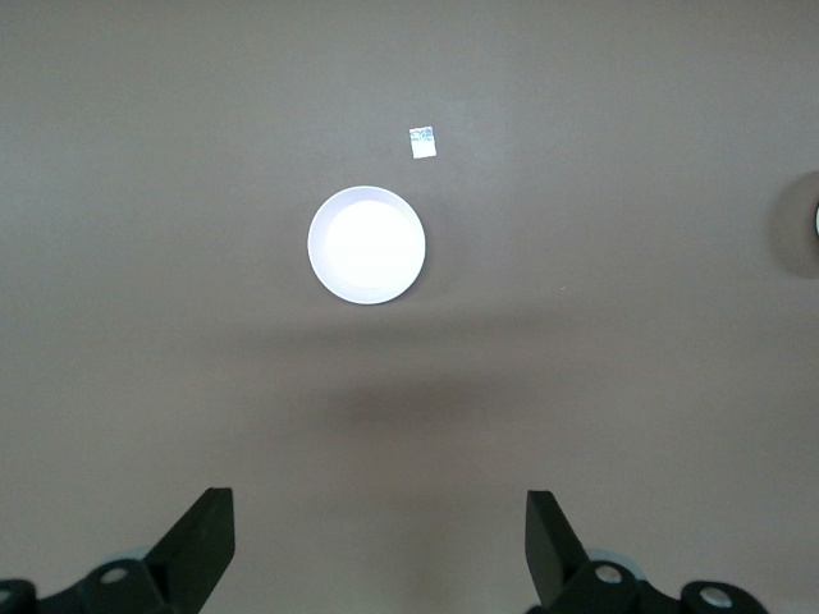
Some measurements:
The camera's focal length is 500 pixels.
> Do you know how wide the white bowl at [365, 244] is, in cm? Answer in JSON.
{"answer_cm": 12.4}
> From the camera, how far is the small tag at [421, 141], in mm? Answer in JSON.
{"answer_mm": 525}
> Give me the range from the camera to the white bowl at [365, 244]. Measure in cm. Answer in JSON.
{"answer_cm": 54.5}
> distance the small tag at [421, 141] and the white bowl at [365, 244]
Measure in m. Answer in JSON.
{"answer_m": 0.125}
